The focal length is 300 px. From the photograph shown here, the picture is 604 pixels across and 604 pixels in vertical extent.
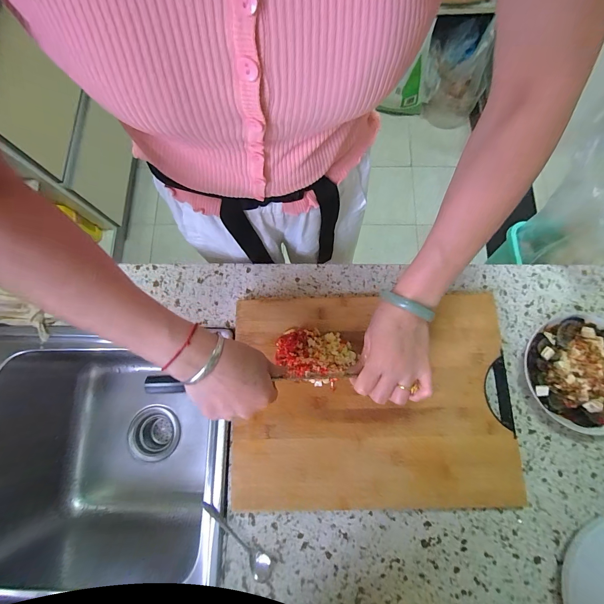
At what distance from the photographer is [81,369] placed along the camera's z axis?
63.7cm

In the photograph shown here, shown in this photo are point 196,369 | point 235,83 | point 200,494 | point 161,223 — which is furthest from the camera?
point 161,223

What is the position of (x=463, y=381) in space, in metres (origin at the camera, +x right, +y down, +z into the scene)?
(0.236, 0.116, 0.438)

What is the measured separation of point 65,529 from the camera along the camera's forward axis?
0.602 meters

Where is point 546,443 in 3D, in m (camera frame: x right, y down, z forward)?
(0.358, 0.207, 0.441)

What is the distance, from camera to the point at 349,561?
1.349 ft

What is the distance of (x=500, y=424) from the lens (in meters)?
0.426

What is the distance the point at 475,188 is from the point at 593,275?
0.375 meters

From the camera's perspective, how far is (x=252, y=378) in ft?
0.997

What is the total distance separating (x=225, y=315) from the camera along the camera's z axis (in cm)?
48.6

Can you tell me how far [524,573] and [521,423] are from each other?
19.1 cm

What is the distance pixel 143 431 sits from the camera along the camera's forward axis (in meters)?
0.670

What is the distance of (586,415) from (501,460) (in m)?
0.141

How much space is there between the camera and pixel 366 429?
1.396 feet

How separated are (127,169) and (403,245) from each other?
1255mm

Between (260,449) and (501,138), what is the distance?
453 mm

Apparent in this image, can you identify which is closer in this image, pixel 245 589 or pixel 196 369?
pixel 196 369

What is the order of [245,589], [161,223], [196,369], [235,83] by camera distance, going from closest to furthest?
[235,83] < [196,369] < [245,589] < [161,223]

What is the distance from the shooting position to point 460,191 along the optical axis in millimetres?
301

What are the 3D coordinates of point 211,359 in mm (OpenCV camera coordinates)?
(-84, 54, 281)

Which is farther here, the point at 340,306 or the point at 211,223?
the point at 340,306

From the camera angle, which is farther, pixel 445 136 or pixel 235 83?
pixel 445 136

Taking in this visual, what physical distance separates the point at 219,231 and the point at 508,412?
0.492 meters
